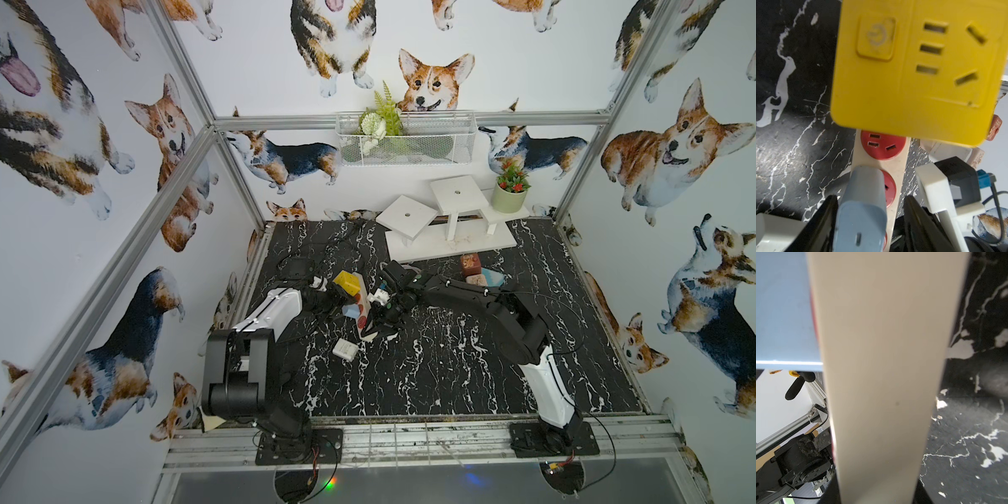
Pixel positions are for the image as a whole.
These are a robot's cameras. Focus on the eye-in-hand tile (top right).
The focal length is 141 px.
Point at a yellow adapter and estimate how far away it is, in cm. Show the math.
Location: (914, 65)
Edges: (835, 53), (1003, 74)
Size in the image = √((1003 − 835)² + (74 − 53)²) = 169 px
Actual size ≈ 6.2 cm
Depth = focal length × actual size ÷ size in the image = 141 × 6.2 ÷ 169 = 5.2 cm
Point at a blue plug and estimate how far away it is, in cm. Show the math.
Location: (860, 218)
Edges: (838, 207), (886, 213)
Size in the image = √((886 − 838)² + (213 − 207)²) = 48 px
Actual size ≈ 2.5 cm
Depth = focal length × actual size ÷ size in the image = 141 × 2.5 ÷ 48 = 7.3 cm
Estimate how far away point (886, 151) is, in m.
0.104
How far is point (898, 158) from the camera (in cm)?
10.6
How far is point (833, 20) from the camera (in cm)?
11.0
